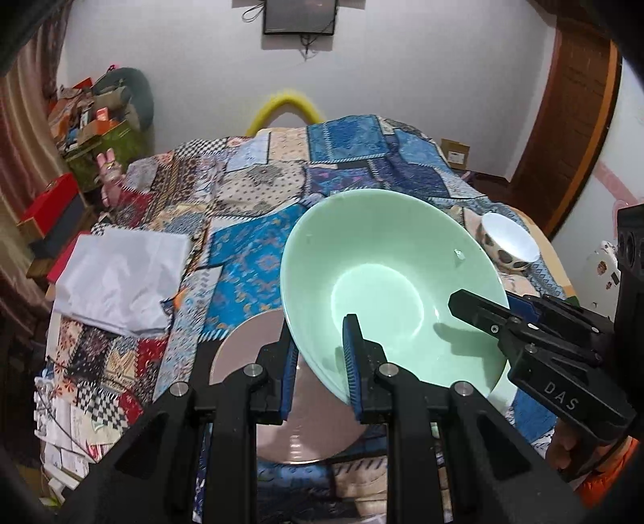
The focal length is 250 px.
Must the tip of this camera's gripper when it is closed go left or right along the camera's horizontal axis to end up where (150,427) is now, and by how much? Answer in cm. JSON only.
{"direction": "left", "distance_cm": 5.0}

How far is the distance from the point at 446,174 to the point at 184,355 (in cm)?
77.0

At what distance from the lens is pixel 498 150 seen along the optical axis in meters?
1.691

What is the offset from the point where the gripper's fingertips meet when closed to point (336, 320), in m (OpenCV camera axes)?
(0.008, 0.002, 0.018)

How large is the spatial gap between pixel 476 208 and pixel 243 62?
1.429 metres

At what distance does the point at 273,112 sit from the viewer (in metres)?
1.329

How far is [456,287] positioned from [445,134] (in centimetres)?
193.1

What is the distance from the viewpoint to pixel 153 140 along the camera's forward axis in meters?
1.246

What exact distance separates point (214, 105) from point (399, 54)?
1206 mm

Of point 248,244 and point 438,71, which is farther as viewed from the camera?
point 438,71

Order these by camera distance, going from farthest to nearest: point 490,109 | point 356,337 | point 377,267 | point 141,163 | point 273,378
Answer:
point 490,109, point 141,163, point 377,267, point 356,337, point 273,378

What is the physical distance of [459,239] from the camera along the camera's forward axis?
161 mm

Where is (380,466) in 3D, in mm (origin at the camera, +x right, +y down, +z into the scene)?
(56, 200, 174)

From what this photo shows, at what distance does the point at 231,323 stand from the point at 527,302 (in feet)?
0.983

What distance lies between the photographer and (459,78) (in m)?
1.202

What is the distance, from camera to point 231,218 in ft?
1.798

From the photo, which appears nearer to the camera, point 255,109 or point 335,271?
point 335,271

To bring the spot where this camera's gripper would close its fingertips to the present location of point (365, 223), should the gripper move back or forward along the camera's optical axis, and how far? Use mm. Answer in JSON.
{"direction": "forward", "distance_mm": 35}

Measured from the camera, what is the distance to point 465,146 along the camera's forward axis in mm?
1331

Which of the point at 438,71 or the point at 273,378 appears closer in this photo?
the point at 273,378

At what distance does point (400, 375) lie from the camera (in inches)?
2.93

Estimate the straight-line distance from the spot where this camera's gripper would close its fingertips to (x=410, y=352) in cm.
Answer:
6.3

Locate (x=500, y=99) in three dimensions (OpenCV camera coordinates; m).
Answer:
(1.448, -1.314, 1.298)

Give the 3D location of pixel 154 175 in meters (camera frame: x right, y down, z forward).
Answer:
(-0.623, -0.316, 0.719)

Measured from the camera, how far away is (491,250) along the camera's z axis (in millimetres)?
377

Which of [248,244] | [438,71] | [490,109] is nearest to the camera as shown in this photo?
[248,244]

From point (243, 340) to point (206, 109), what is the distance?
5.155 feet
